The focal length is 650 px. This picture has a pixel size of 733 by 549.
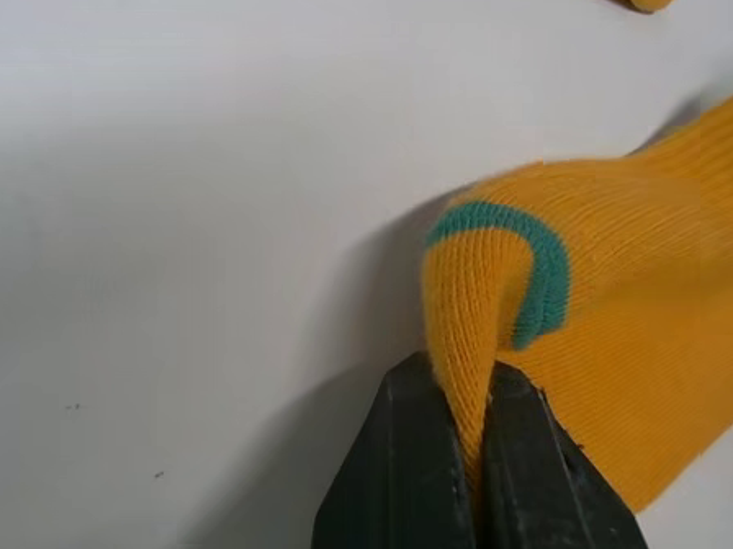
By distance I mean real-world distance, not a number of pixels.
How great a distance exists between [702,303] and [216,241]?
0.106 meters

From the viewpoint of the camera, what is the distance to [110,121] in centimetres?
9.1

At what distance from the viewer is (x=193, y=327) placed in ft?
0.289

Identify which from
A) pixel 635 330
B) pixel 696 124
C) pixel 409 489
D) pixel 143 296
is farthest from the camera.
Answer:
pixel 696 124

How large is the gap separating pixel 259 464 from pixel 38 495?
1.06 inches

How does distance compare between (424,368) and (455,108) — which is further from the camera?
(455,108)

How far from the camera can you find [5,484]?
0.073 meters

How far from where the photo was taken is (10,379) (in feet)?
0.248

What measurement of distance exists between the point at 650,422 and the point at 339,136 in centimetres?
7.8

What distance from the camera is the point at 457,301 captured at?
8.3 centimetres

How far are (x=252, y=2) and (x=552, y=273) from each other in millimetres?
67

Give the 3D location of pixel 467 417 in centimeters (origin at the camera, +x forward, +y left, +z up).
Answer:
(7.2, -1.1, -1.6)

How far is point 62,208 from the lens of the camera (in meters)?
0.084

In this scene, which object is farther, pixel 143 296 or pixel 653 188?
pixel 653 188

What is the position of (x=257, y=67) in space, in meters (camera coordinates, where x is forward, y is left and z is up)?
(0.107, 0.018, 0.034)

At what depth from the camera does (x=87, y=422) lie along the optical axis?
0.079 metres

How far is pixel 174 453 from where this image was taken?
8.3 centimetres
